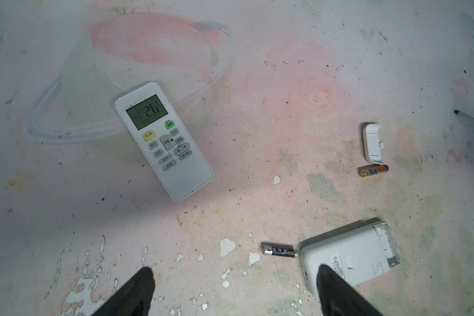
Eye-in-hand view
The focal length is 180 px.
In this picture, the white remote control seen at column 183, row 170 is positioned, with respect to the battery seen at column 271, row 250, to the left.
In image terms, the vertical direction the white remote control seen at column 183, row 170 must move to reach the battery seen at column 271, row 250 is down.
